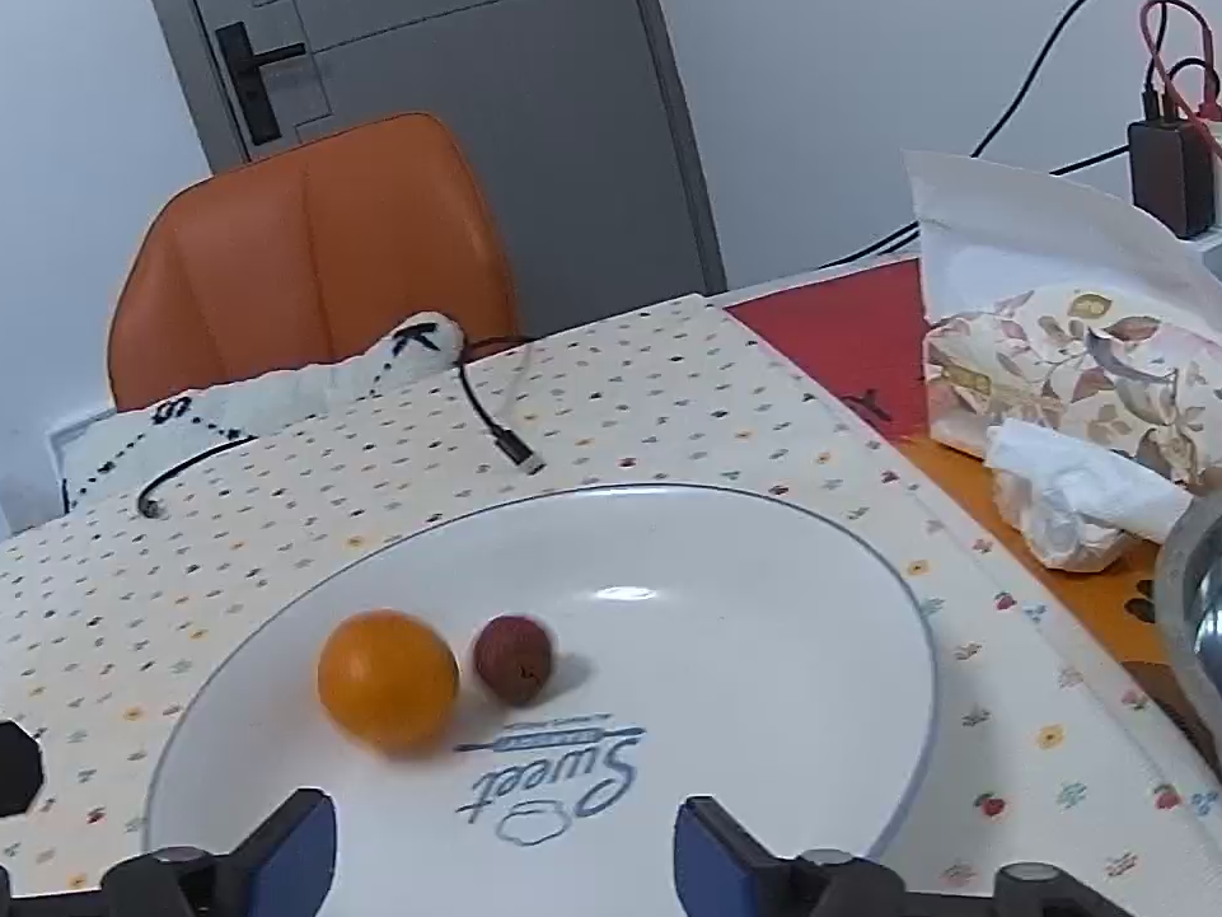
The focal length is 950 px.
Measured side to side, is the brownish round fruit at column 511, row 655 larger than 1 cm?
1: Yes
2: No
1: Yes
